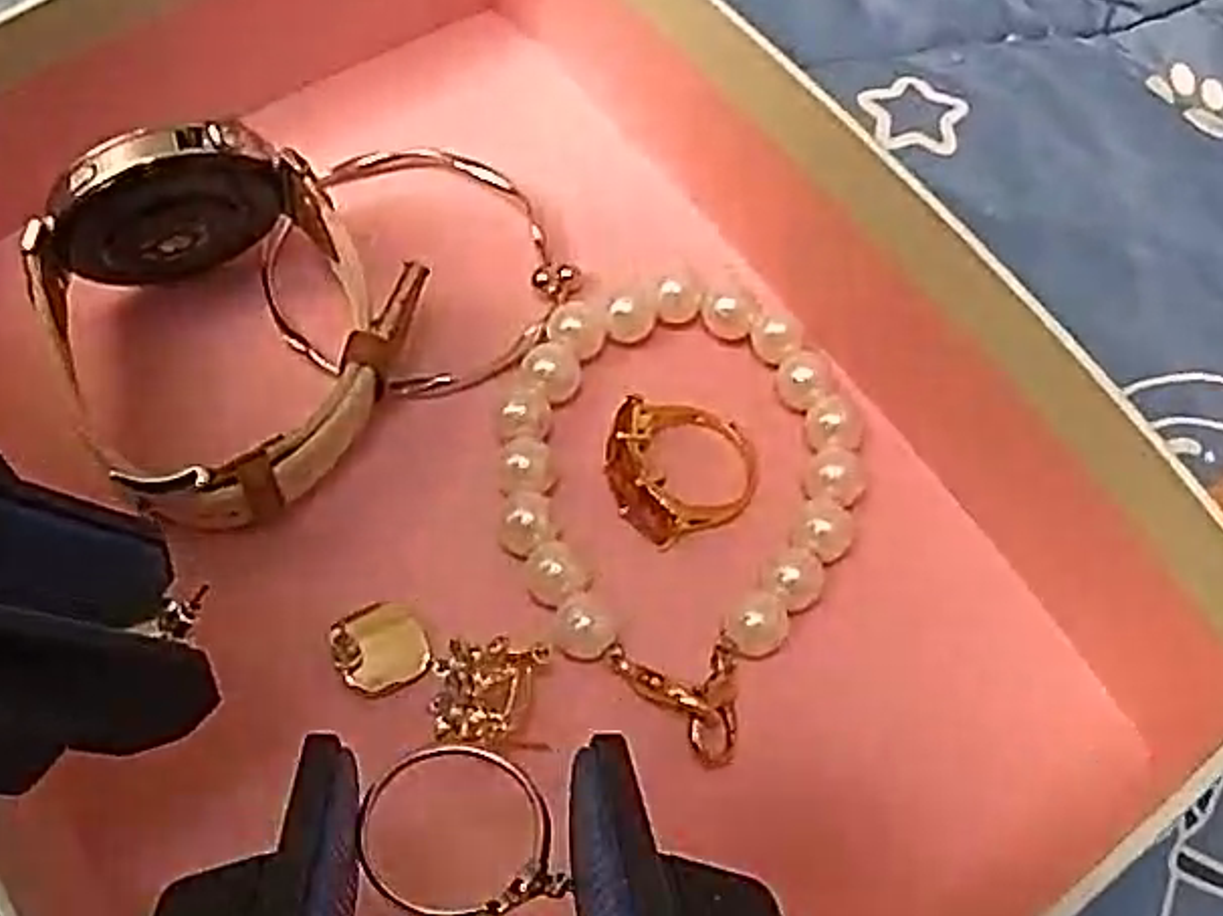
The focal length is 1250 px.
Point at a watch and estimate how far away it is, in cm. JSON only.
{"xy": [152, 208], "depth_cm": 19.4}
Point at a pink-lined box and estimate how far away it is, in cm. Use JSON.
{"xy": [1048, 646], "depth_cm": 17.7}
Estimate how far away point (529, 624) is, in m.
0.185
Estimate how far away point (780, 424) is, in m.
0.199
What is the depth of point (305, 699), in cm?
18.2
